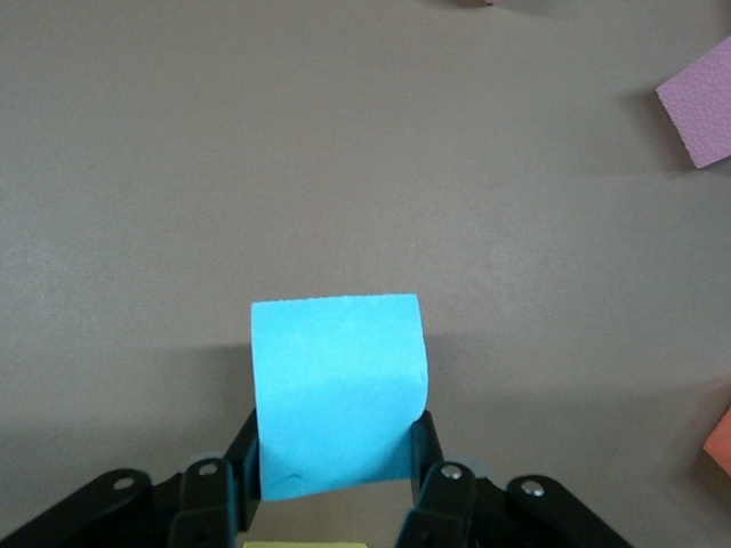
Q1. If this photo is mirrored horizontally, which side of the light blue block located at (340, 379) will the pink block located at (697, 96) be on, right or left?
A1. left

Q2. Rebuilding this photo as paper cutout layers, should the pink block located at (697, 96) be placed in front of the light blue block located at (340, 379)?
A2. no

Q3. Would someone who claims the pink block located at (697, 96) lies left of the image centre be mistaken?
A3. yes

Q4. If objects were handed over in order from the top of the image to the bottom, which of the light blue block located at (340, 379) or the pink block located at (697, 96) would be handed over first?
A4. the pink block

